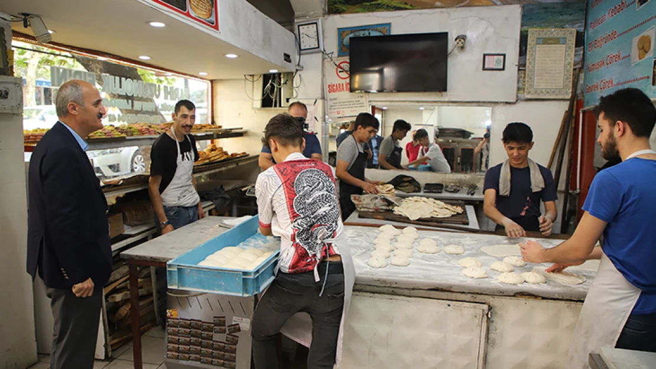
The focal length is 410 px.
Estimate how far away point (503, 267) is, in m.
2.434
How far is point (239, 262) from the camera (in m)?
2.186
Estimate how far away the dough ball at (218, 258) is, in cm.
222.1
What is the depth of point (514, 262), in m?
2.533
